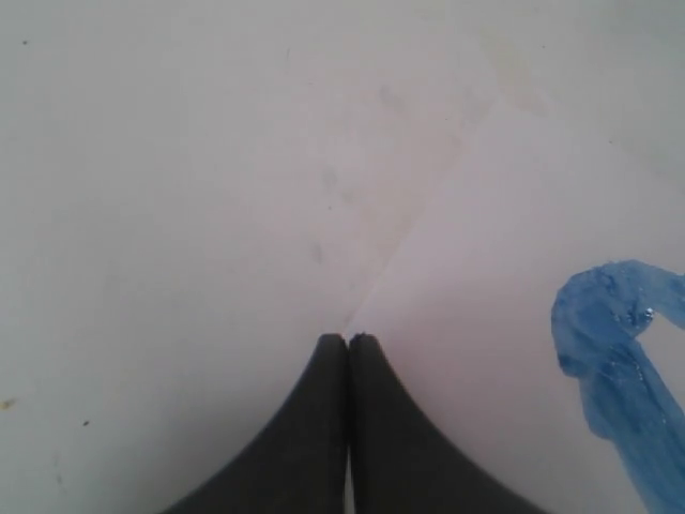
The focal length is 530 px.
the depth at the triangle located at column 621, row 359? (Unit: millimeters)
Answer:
180
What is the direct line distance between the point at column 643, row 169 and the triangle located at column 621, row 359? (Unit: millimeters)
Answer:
104
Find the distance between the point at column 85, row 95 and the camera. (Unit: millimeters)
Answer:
161
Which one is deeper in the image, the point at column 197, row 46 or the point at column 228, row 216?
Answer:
point at column 197, row 46
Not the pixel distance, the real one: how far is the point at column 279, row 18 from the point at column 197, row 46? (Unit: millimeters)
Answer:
40
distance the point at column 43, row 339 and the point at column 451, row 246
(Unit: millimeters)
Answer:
122
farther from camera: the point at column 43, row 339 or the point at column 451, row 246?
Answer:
point at column 451, row 246
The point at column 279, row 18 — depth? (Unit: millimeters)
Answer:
209
